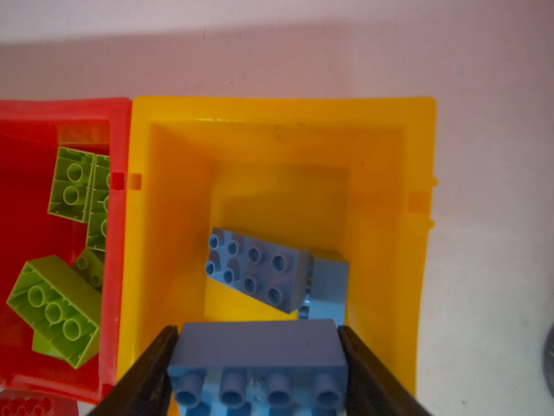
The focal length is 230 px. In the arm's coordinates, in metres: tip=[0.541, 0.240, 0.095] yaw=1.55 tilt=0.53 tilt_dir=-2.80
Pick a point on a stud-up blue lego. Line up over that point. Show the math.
Stud-up blue lego: at (243, 369)
Where the gripper would land: (249, 340)
Gap right in the image ≈ 0.001 m
Gap up in the image ≈ -0.001 m
Image right, in the arm's axes = (cos(yaw), sin(yaw)) = (cos(1.55), sin(1.55)) = (0.021, 1.000)
Image up, in the arm's axes = (-sin(yaw), cos(yaw)) = (-1.000, 0.021)
Move = gap right * image right + gap up * image up = 0.001 * (0.021, 1.000) + (-0.001) * (-1.000, 0.021) = (0.001, 0.001) m
Goal = tip + move = (0.541, 0.240) + (0.001, 0.001) = (0.542, 0.241) m
Length of the move = sqrt(0.001^2 + 0.001^2) = 0.001 m
Already lined up (within 0.02 m)? 0.001 < 0.02, so yes
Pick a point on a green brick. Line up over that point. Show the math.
Green brick: at (96, 240)
Where the gripper would land: (249, 340)
Gap right in the image ≈ -0.127 m
Gap up in the image ≈ 0.029 m
Image right, in the arm's axes = (cos(yaw), sin(yaw)) = (cos(1.55), sin(1.55)) = (0.021, 1.000)
Image up, in the arm's axes = (-sin(yaw), cos(yaw)) = (-1.000, 0.021)
Move = gap right * image right + gap up * image up = -0.127 * (0.021, 1.000) + 0.029 * (-1.000, 0.021) = (-0.032, -0.126) m
Goal = tip + move = (0.541, 0.240) + (-0.032, -0.126) = (0.509, 0.114) m
Length of the move = sqrt((-0.032)^2 + (-0.126)^2) = 0.130 m
Already lined up (within 0.02 m)? 0.130 >= 0.02, so no
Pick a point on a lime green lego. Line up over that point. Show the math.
Lime green lego: at (54, 301)
Where the gripper would land: (249, 340)
Gap right in the image ≈ -0.135 m
Gap up in the image ≈ -0.006 m (as if seen from straight overhead; perspective puts the point's pixel above the landing spot)
Image right, in the arm's axes = (cos(yaw), sin(yaw)) = (cos(1.55), sin(1.55)) = (0.021, 1.000)
Image up, in the arm's axes = (-sin(yaw), cos(yaw)) = (-1.000, 0.021)
Move = gap right * image right + gap up * image up = -0.135 * (0.021, 1.000) + (-0.006) * (-1.000, 0.021) = (0.003, -0.135) m
Goal = tip + move = (0.541, 0.240) + (0.003, -0.135) = (0.544, 0.105) m
Length of the move = sqrt(0.003^2 + (-0.135)^2) = 0.135 m
Already lined up (within 0.02 m)? 0.135 >= 0.02, so no
